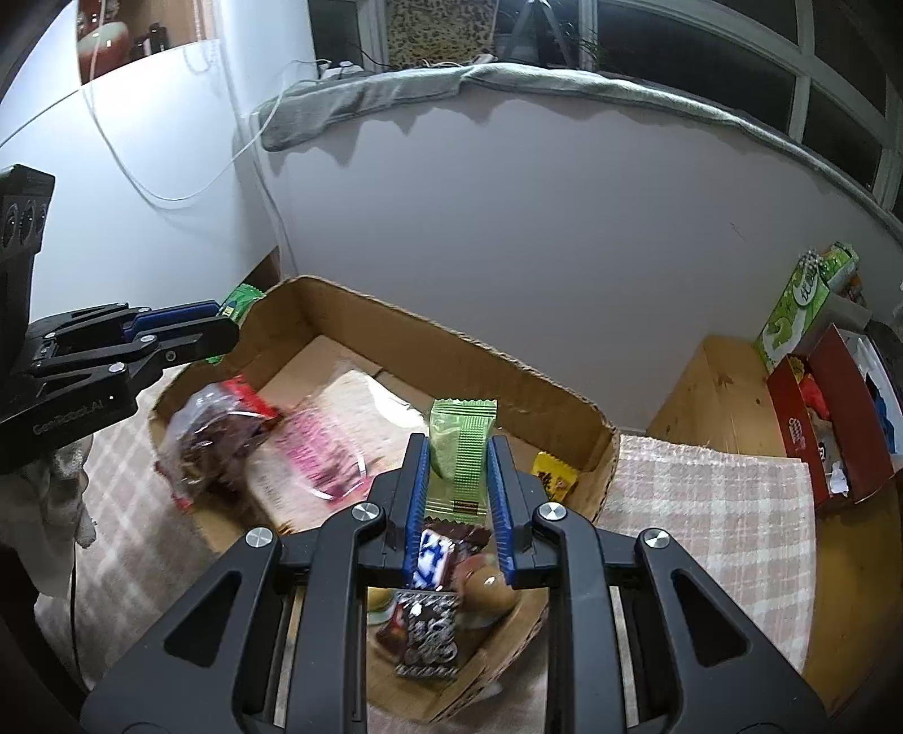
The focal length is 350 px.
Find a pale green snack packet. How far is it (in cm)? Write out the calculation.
Location: (462, 427)
Opposite edges: (453, 519), (464, 400)
Span in pixels = √((464 − 453)² + (519 − 400)²) = 120 px
Physical span ≈ 4.5 cm
Depth = focal length × physical span ÷ span in pixels = 350 × 4.5 ÷ 120 = 13.1 cm
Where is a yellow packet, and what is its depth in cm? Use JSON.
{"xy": [559, 477], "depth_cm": 18.2}
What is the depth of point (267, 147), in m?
0.50
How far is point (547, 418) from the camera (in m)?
0.19
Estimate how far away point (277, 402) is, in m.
0.25
